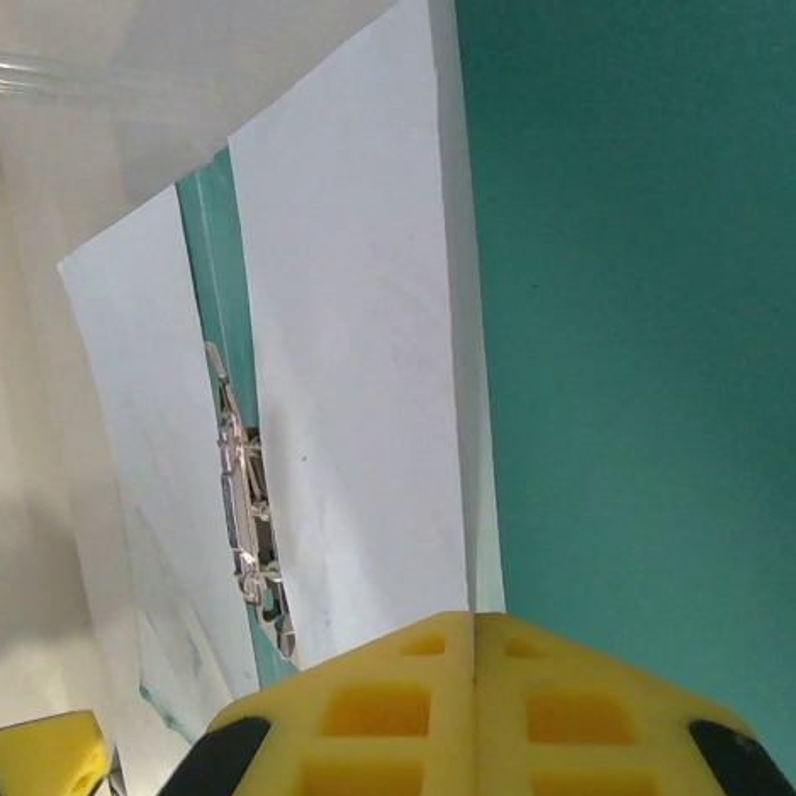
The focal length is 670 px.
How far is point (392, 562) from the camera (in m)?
0.20
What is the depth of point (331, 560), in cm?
23.2
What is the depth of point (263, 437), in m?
0.26
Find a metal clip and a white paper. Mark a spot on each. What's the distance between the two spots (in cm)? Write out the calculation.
Metal clip: at (246, 510), depth ≈ 25.1 cm
White paper: at (338, 165), depth ≈ 19.2 cm
Difference across the image ≈ 11.8 cm
Depth difference = 25.1 - 19.2 = 5.9 cm
Straight-line distance = √(difference across the image² + depth difference²) = √(11.8² + 5.9²) = 13.2 cm
